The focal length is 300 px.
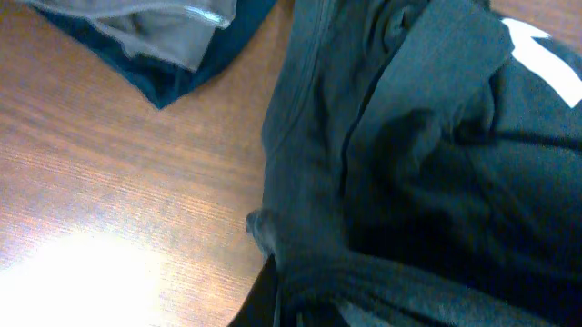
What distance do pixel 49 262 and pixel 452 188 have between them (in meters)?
0.295

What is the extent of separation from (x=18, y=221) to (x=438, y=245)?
0.303m

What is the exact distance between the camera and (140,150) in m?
0.216

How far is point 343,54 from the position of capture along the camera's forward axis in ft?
0.666

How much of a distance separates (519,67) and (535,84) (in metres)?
0.016

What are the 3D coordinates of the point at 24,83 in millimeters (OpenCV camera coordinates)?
(-199, -60, 217)

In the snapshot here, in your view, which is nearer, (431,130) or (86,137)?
(431,130)

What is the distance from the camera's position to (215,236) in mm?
215

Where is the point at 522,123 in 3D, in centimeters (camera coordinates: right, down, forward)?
(15.7, -2.8, 19.9)

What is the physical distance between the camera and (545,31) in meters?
0.217

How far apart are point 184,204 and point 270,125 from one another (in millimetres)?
85

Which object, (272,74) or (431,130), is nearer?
(431,130)

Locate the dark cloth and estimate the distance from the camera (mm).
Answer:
(427, 163), 201 mm

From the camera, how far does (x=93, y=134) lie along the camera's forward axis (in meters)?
0.216

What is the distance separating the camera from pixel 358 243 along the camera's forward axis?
0.203m

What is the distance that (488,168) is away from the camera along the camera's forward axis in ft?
0.656

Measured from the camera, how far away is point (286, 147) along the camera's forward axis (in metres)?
0.206
